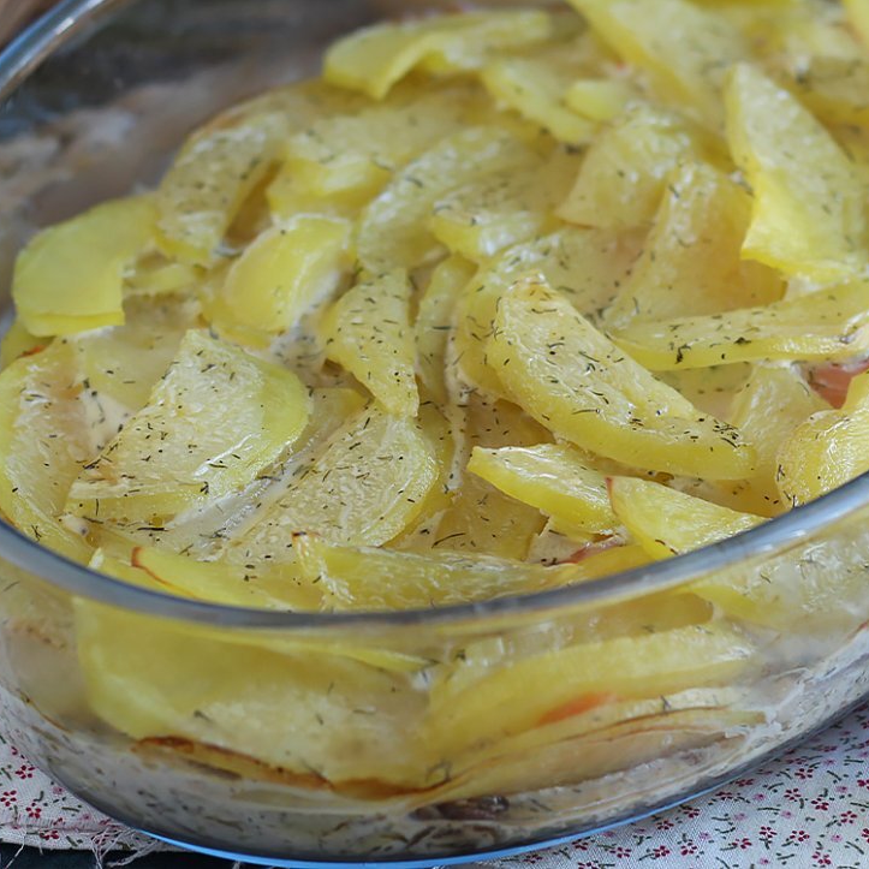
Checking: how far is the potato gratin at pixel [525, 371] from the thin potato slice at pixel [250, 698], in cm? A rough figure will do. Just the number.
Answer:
9
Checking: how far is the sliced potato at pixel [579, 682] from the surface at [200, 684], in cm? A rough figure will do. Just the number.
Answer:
6
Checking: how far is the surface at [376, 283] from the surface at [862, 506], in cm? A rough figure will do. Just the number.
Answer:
14
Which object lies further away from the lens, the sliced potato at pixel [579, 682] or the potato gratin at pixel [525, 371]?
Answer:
potato gratin
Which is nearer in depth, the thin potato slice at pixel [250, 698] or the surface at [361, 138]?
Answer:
thin potato slice at pixel [250, 698]
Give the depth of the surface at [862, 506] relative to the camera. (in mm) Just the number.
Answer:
415
